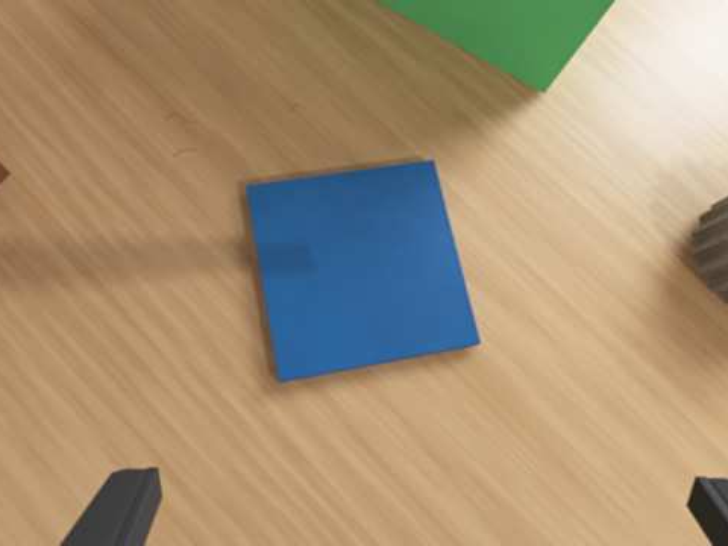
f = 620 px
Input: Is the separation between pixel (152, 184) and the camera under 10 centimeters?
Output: no
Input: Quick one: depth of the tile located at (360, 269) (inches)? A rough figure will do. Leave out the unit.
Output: 7
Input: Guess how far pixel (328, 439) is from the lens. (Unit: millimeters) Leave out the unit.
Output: 173
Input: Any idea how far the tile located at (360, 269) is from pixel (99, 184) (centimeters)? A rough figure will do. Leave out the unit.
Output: 8
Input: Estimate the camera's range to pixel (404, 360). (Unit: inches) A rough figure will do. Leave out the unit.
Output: 7
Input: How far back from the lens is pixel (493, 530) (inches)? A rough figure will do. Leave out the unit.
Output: 7
